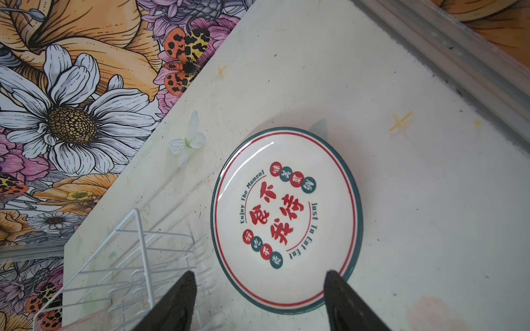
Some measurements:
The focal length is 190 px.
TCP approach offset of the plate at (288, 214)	123 mm.
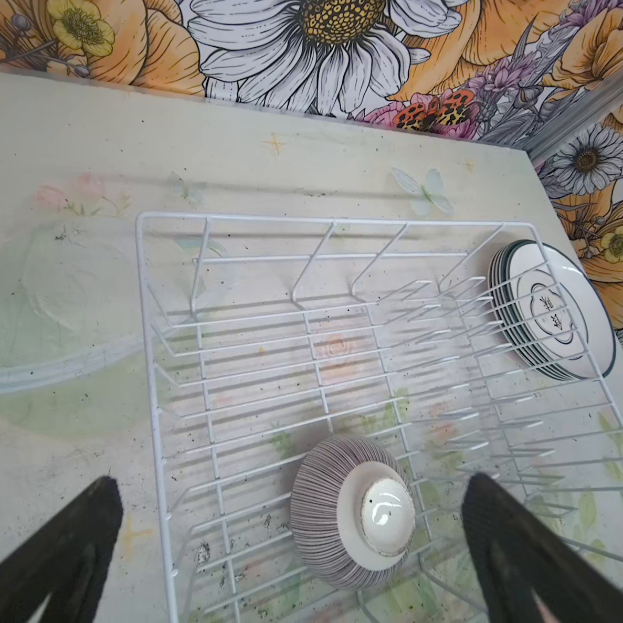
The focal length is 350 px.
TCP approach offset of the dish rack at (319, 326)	282 mm.
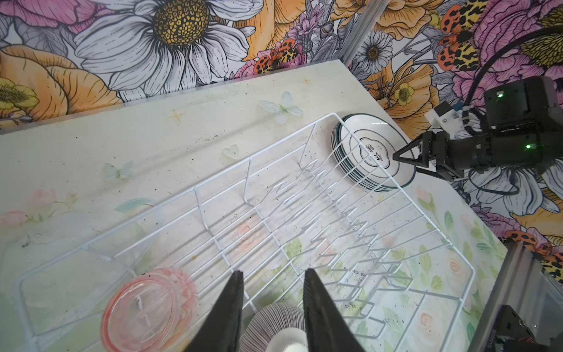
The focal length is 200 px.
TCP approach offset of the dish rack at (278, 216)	239 mm.
